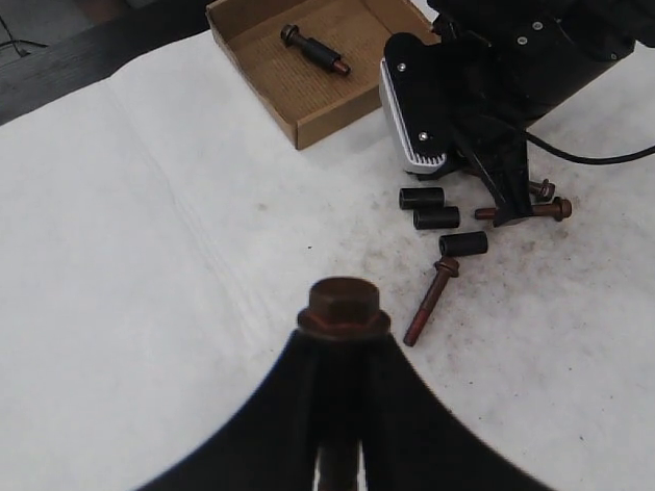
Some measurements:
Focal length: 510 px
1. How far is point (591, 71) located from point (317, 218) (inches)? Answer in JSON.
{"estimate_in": 8.8}
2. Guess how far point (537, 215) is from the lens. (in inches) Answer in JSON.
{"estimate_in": 16.4}
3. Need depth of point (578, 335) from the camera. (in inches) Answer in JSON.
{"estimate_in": 15.2}
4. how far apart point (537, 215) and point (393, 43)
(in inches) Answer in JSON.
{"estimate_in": 7.9}
